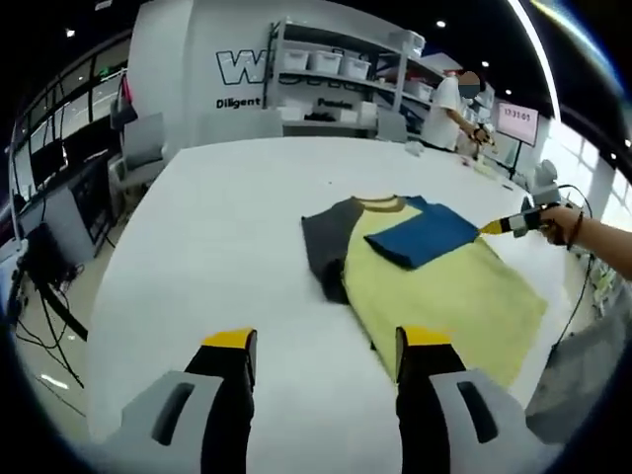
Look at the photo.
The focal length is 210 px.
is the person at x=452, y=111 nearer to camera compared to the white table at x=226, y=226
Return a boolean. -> False
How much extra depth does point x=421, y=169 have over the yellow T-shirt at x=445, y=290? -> Approx. 0.497 meters.
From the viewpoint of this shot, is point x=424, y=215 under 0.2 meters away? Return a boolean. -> False
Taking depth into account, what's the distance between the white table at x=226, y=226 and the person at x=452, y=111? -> Approx. 1.671 meters.
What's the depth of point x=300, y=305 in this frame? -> Approx. 0.224 meters.
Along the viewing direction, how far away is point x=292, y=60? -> Approx. 1.494 meters.
